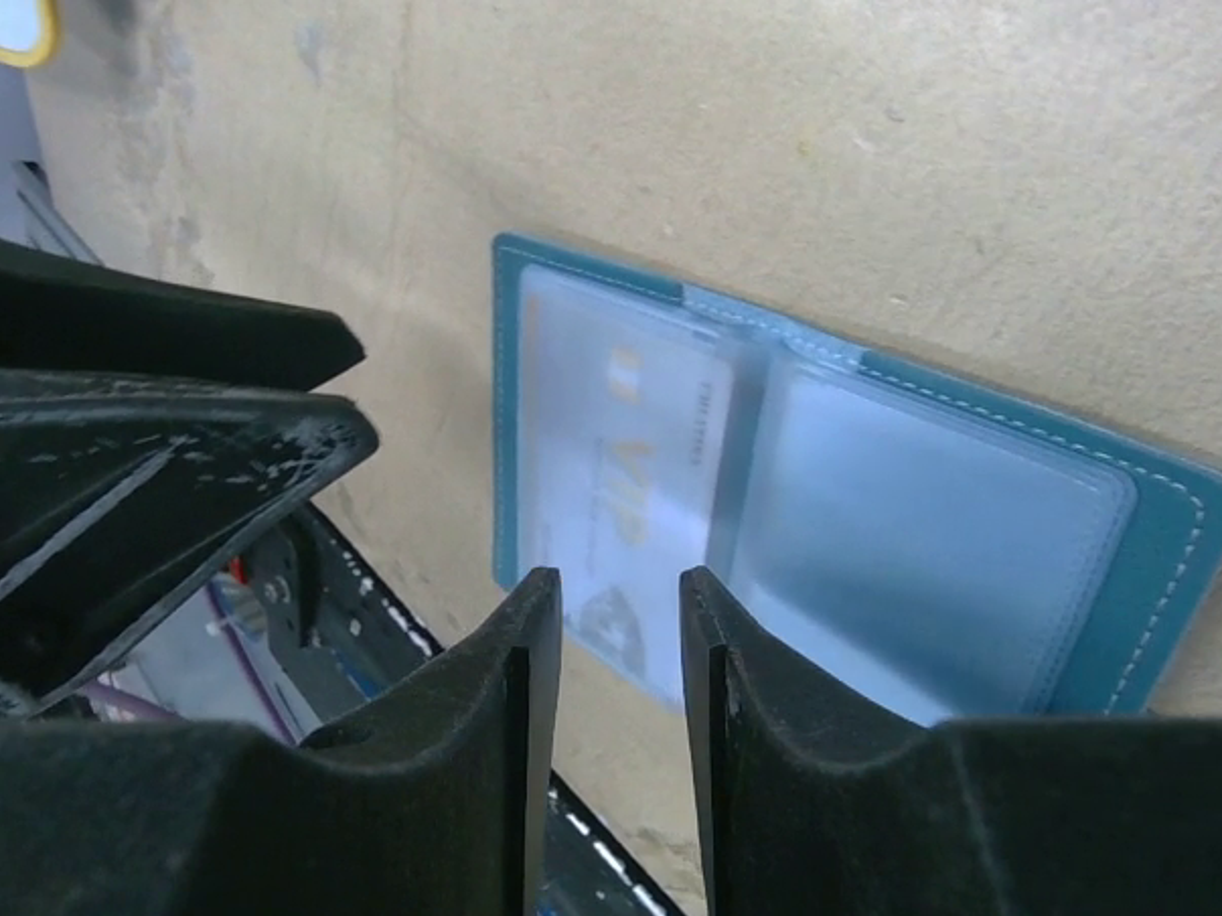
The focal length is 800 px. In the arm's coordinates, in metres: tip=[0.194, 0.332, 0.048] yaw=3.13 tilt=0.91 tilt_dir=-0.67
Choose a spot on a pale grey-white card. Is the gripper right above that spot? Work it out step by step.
Pale grey-white card: pixel (625, 467)
Where the gripper would land: (706, 541)
Offset right in the picture ≈ -0.023 m
Offset up in the picture ≈ 0.011 m
Picture right, in the arm's axes = (cos(yaw), sin(yaw)) = (cos(3.13), sin(3.13)) = (-1.000, 0.012)
Picture up, in the arm's axes = (-sin(yaw), cos(yaw)) = (-0.012, -1.000)
Move = offset right · picture right + offset up · picture up = -0.023 · (-1.000, 0.012) + 0.011 · (-0.012, -1.000) = (0.023, -0.011) m
Target = tip + move = (0.194, 0.332) + (0.023, -0.011) = (0.217, 0.321) m
Distance to move = √(0.023² + (-0.011)²) = 0.025 m
Lined up (within 0.02 m)? 0.025 ≥ 0.02, so no
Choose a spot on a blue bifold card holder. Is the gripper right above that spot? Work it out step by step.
Blue bifold card holder: pixel (919, 548)
Where the gripper would land: (706, 541)
Offset right in the picture ≈ 0.045 m
Offset up in the picture ≈ 0.014 m
Picture right, in the arm's axes = (cos(yaw), sin(yaw)) = (cos(3.13), sin(3.13)) = (-1.000, 0.012)
Picture up, in the arm's axes = (-sin(yaw), cos(yaw)) = (-0.012, -1.000)
Move = offset right · picture right + offset up · picture up = 0.045 · (-1.000, 0.012) + 0.014 · (-0.012, -1.000) = (-0.045, -0.013) m
Target = tip + move = (0.194, 0.332) + (-0.045, -0.013) = (0.149, 0.319) m
Distance to move = √((-0.045)² + (-0.013)²) = 0.047 m
Lined up (within 0.02 m)? 0.047 ≥ 0.02, so no
